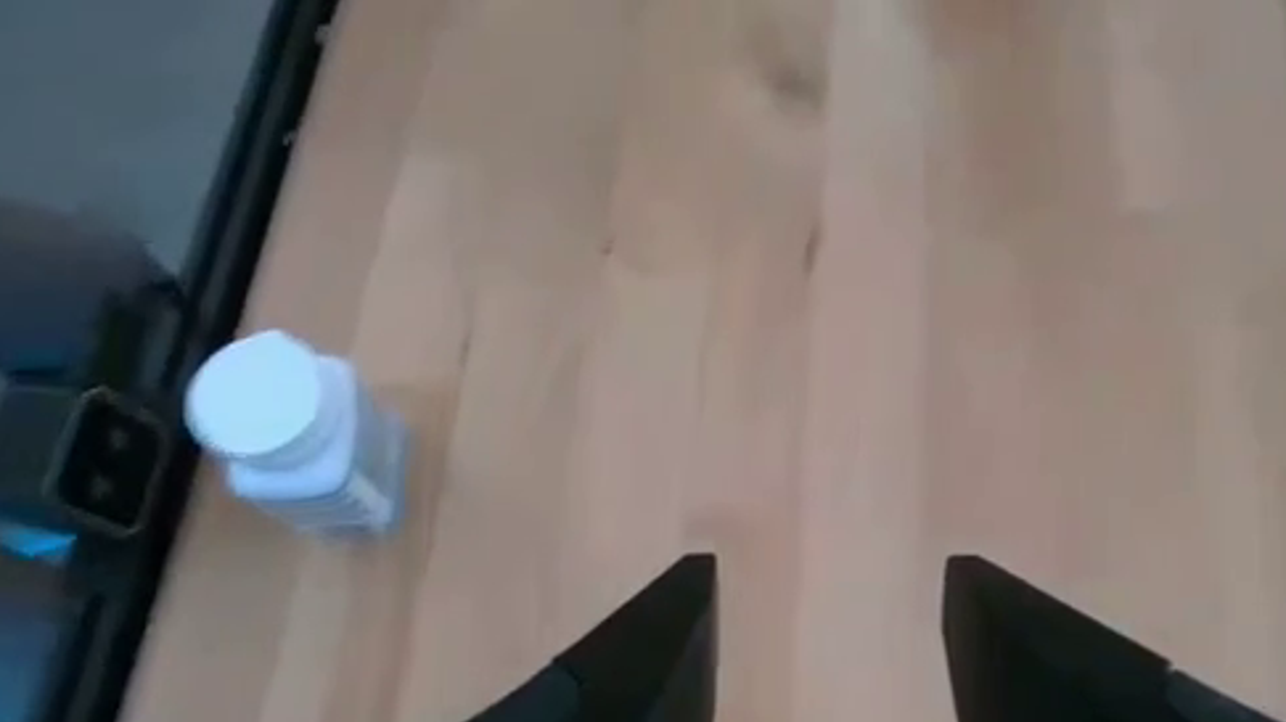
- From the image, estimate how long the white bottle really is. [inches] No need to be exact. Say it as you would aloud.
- Three inches.
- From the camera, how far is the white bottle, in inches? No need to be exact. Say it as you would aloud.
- Ten inches.
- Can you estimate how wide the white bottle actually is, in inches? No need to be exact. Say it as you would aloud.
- Two inches.
